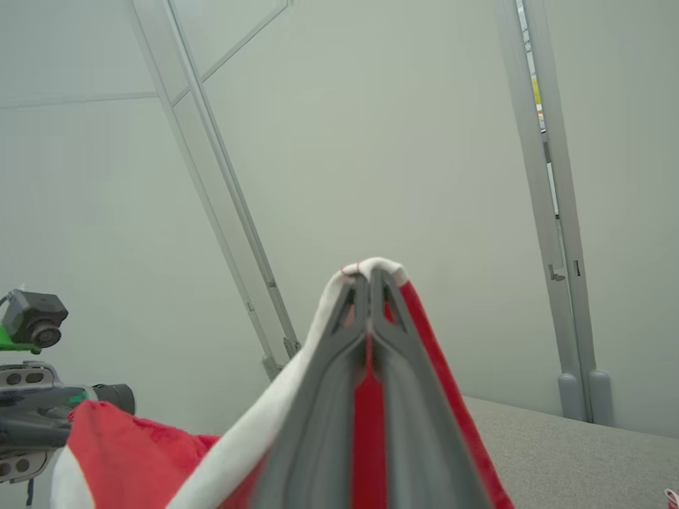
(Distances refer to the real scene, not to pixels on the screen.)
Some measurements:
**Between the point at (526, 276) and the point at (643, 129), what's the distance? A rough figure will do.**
Close to 0.30 m.

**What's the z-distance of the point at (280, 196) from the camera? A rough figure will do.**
0.95 m from the camera.

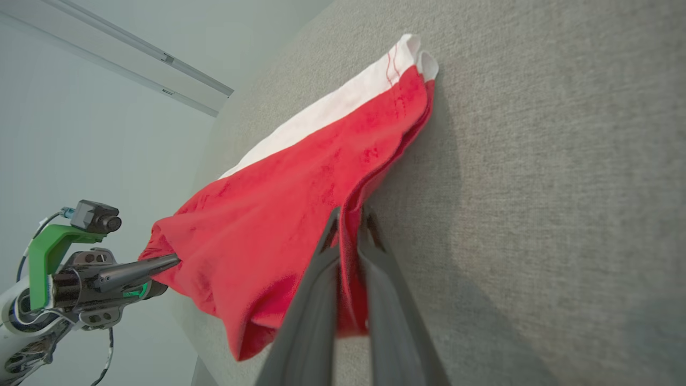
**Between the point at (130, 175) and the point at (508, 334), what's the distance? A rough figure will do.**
Close to 1.04 m.

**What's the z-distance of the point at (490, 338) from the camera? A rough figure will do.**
0.09 m from the camera.

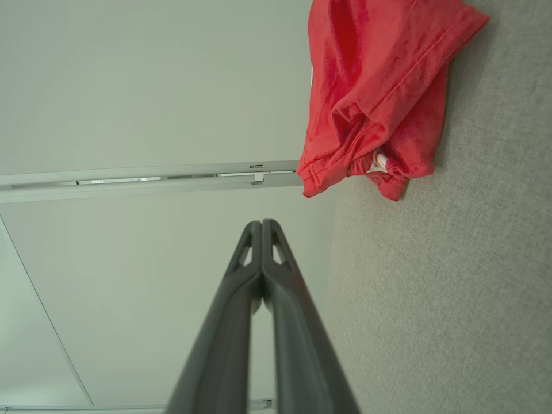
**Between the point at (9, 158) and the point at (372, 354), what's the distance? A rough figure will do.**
Close to 0.70 m.

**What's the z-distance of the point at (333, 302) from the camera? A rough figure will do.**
0.43 m from the camera.

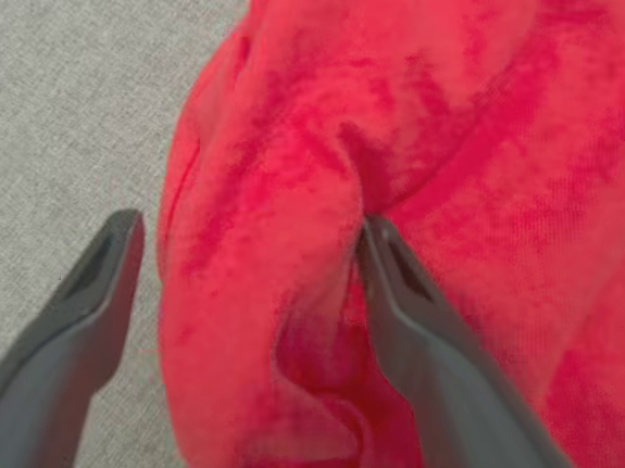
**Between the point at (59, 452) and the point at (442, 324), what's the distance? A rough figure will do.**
Close to 0.06 m.

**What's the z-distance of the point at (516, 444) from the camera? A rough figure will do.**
0.07 m from the camera.

